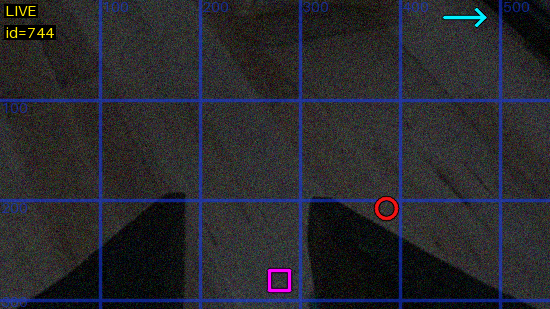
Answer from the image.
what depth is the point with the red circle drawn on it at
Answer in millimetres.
363 millimetres
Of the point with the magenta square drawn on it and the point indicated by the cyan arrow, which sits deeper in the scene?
The point indicated by the cyan arrow
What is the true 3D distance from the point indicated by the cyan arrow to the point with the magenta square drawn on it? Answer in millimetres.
297 millimetres
